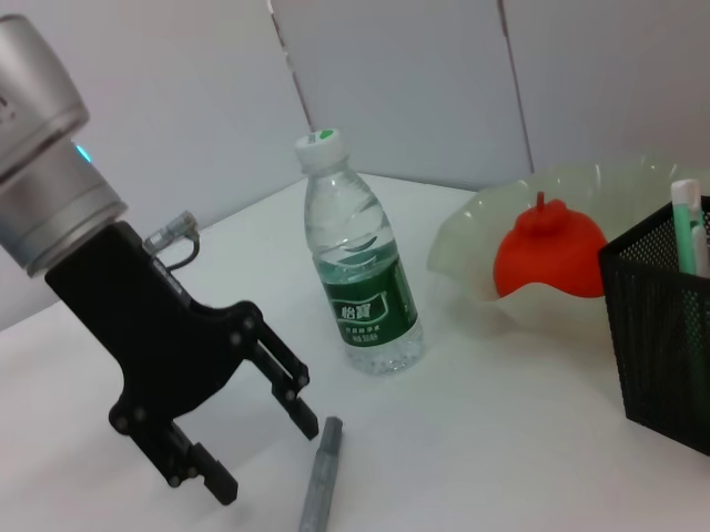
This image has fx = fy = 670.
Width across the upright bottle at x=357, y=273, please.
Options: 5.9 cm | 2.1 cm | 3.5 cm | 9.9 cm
5.9 cm
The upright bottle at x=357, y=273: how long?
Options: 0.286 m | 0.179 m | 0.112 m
0.179 m
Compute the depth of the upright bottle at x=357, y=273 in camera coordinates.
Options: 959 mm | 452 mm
452 mm
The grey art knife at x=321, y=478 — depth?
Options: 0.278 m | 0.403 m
0.403 m
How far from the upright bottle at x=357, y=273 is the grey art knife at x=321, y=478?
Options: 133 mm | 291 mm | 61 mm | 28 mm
133 mm
